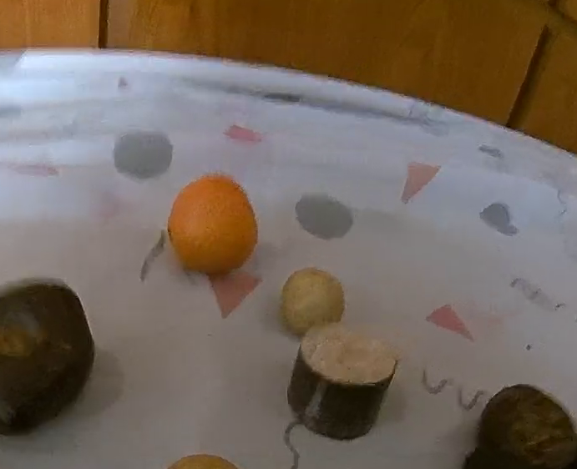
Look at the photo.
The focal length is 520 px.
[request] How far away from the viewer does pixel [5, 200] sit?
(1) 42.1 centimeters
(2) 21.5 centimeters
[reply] (2)
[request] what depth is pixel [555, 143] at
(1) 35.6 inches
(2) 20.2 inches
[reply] (2)
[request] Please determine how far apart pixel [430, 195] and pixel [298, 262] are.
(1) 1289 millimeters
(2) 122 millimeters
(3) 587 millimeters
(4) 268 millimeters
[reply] (2)
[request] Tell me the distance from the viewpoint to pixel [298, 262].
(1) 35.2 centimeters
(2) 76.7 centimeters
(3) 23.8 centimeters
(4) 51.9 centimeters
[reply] (3)
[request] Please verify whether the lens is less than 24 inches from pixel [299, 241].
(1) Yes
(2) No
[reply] (1)
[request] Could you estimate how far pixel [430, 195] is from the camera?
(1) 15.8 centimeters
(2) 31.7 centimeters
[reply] (2)
